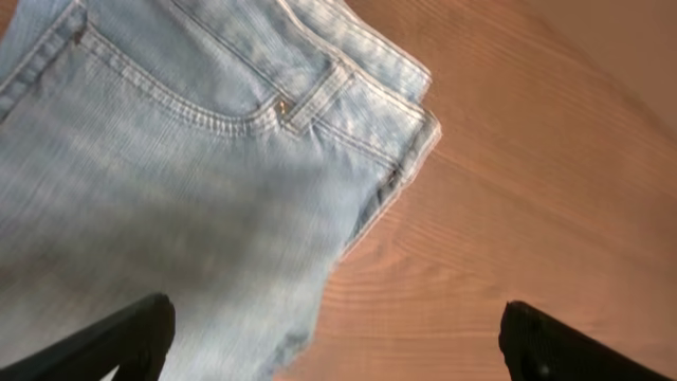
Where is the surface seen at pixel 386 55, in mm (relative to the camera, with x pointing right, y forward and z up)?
(36, 263, 104)

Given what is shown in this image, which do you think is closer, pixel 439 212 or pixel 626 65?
pixel 439 212

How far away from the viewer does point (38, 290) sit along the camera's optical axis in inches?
7.53

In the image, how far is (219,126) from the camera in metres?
0.22

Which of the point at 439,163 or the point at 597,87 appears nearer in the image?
the point at 439,163

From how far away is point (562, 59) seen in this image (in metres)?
0.34

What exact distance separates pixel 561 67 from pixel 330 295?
316 mm

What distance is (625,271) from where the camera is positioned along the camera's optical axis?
0.41m

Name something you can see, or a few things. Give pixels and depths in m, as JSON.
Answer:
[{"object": "shorts", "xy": [191, 159], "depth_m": 0.217}]

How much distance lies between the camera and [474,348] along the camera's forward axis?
325 mm

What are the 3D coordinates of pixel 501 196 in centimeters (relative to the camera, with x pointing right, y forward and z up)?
(15.3, 32.3, -0.4)

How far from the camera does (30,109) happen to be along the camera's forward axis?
18.5 cm

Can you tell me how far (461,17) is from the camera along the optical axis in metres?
0.29

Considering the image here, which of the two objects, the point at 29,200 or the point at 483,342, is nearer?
the point at 29,200

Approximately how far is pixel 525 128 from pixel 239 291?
0.29 meters

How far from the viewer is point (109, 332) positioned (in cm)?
7.0

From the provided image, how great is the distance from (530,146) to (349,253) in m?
0.21

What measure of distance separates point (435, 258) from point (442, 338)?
7.5cm
